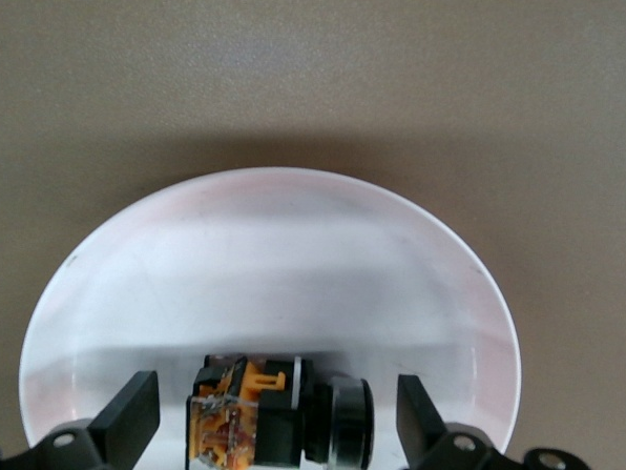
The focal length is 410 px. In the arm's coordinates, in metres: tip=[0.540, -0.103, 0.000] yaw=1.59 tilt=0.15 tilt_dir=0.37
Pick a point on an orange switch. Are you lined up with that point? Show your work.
Orange switch: pixel (274, 413)
Going straight down, the gripper lands at: (281, 384)
Gap right in the image ≈ -0.002 m
Gap up in the image ≈ 0.005 m (measured in the arm's xy plane; from this camera angle, the point appears below the landing spot)
Image right, in the arm's axes = (cos(yaw), sin(yaw)) = (cos(1.59), sin(1.59)) = (-0.019, 1.000)
Image up, in the arm's axes = (-sin(yaw), cos(yaw)) = (-1.000, -0.019)
Move = gap right × image right + gap up × image up = -0.002 × (-0.019, 1.000) + 0.005 × (-1.000, -0.019) = (-0.005, -0.002) m
Goal = tip + move = (0.540, -0.103) + (-0.005, -0.002) = (0.535, -0.105) m
Distance to move = √((-0.005)² + (-0.002)²) = 0.005 m
Lined up (within 0.02 m)? 0.005 < 0.02, so yes
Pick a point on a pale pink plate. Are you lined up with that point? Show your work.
Pale pink plate: pixel (274, 245)
Going straight down, the gripper lands at: (281, 384)
Gap right in the image ≈ 0.000 m
Gap up in the image ≈ 0.058 m
Image right, in the arm's axes = (cos(yaw), sin(yaw)) = (cos(1.59), sin(1.59)) = (-0.019, 1.000)
Image up, in the arm's axes = (-sin(yaw), cos(yaw)) = (-1.000, -0.019)
Move = gap right × image right + gap up × image up = 0.000 × (-0.019, 1.000) + 0.058 × (-1.000, -0.019) = (-0.058, -0.001) m
Goal = tip + move = (0.540, -0.103) + (-0.058, -0.001) = (0.482, -0.104) m
Distance to move = √((-0.058)² + (-0.001)²) = 0.058 m
Lined up (within 0.02 m)? 0.058 ≥ 0.02, so no
